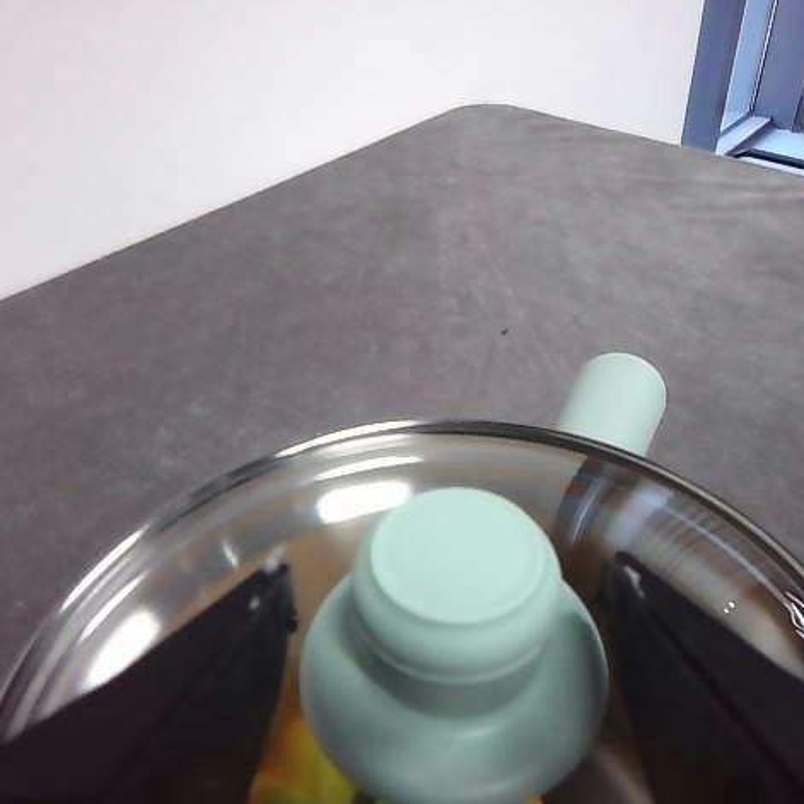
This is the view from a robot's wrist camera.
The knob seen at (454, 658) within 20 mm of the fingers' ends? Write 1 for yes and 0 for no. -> 0
